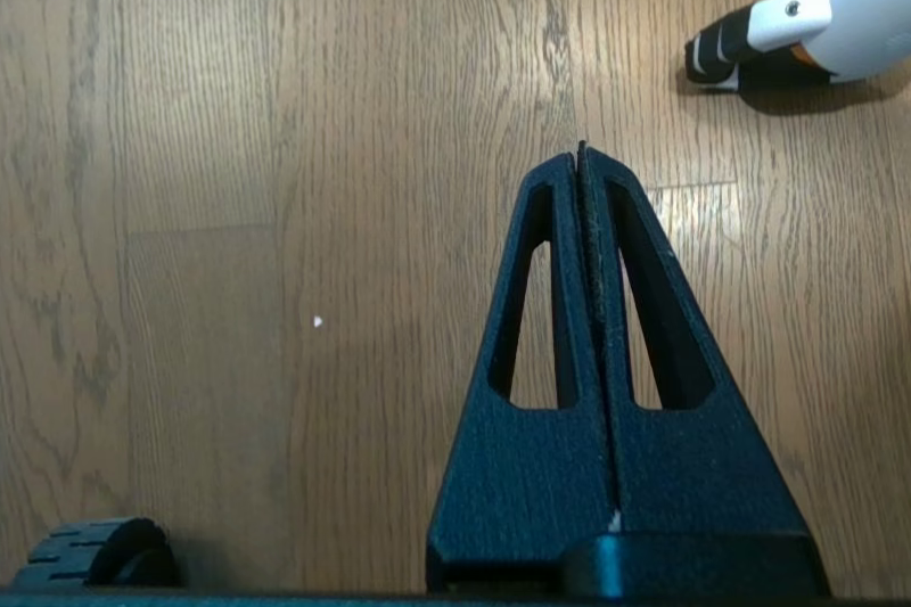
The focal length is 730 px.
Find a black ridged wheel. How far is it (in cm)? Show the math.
Position in the image: (98, 552)
Endpoints: (30, 555), (171, 552)
Span in pixels = √((171 − 30)² + (555 − 552)²) = 141 px
Physical span ≈ 9.9 cm
Depth = focal length × physical span ÷ span in pixels = 730 × 9.9 ÷ 141 = 51.3 cm
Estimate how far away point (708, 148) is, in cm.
59.5
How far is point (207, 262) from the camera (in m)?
0.601
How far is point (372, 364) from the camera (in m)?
0.585
